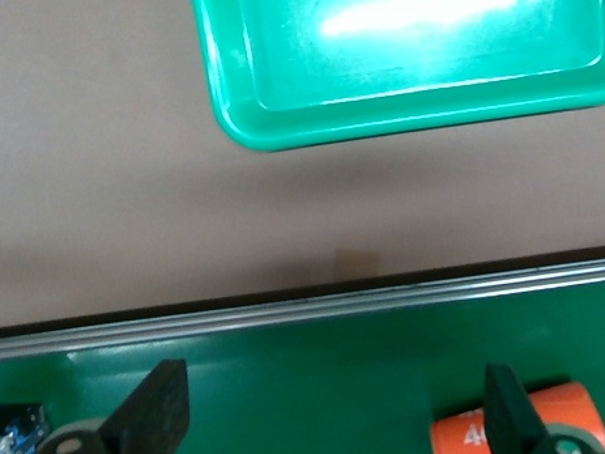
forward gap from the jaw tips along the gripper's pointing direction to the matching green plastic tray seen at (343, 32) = 0.155 m
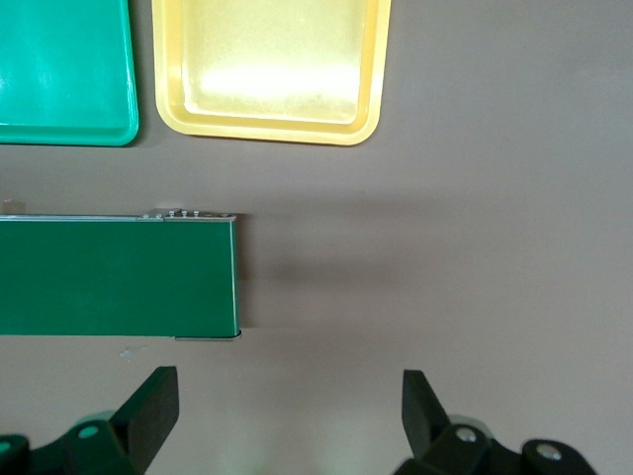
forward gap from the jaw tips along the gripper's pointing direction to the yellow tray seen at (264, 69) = 0.330 m
